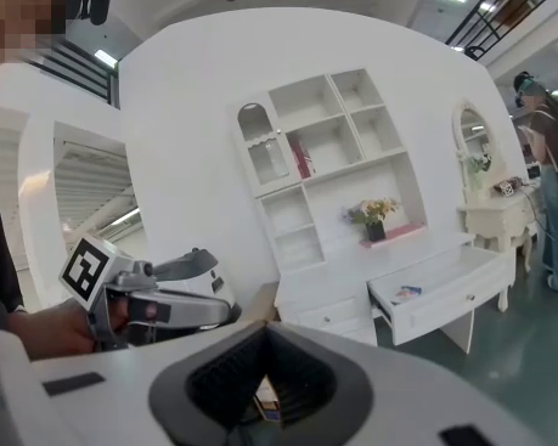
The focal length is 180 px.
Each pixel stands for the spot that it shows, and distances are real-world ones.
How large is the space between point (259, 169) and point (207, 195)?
0.533 m

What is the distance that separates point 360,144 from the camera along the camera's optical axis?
3.310ft

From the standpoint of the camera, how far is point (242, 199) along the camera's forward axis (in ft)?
4.352

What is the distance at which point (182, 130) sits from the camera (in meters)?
1.362

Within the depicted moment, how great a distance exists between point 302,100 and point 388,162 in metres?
0.778

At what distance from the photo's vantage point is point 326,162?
126.2cm

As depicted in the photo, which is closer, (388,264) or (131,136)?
(388,264)

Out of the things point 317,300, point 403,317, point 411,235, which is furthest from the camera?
point 411,235

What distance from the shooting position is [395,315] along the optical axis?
46.1 centimetres

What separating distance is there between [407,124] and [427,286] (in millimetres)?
1219

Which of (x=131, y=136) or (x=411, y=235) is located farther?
(x=131, y=136)

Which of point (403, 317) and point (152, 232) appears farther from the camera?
point (152, 232)

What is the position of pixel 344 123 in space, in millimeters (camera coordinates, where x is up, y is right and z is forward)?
(631, 414, 1059)

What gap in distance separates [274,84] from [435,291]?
161.1 centimetres

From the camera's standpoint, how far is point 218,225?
1.357 m

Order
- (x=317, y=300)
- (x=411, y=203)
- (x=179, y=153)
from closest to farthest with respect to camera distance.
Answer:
1. (x=317, y=300)
2. (x=411, y=203)
3. (x=179, y=153)

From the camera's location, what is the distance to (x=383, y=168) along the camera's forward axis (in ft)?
4.028

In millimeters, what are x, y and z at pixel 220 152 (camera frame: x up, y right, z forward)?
(545, -443, 1332)

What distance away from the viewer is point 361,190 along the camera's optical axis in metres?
1.252

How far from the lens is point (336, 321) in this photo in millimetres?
708

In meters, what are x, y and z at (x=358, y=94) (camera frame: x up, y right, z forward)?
(0.993, 0.607, 1.205)

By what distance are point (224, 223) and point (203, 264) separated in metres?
0.439

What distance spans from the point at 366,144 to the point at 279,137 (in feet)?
2.193
